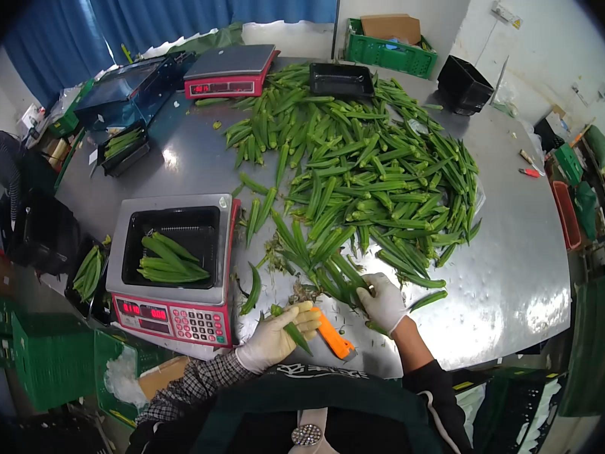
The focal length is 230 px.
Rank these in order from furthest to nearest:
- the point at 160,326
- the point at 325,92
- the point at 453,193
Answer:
1. the point at 325,92
2. the point at 453,193
3. the point at 160,326

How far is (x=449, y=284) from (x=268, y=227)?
47.8 cm

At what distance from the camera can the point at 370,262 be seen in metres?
0.51

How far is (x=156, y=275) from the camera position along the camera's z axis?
1.136ft

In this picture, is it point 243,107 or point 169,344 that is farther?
point 243,107

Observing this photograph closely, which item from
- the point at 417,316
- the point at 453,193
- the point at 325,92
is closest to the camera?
the point at 417,316

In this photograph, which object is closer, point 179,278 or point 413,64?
point 179,278

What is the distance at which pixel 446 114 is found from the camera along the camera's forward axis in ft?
2.41

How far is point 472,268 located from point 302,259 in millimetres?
470

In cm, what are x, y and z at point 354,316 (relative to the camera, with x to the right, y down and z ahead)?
(11.1, 19.3, 46.5)

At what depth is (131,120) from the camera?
2.200 feet

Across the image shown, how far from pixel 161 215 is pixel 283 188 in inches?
11.71

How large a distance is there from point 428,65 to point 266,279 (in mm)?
1682

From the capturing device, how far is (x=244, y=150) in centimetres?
59.9

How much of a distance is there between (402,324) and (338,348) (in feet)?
0.49

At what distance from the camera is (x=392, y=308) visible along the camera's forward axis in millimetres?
361

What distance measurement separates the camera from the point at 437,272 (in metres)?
0.50

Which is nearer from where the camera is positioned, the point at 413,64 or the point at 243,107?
the point at 243,107

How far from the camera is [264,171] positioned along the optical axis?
58.7 centimetres

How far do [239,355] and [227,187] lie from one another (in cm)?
40.6

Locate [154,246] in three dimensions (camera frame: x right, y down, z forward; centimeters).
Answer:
(-27.4, 3.6, 36.4)

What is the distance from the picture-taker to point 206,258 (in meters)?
0.40

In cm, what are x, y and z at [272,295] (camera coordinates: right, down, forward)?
(-6.5, 14.6, 47.9)
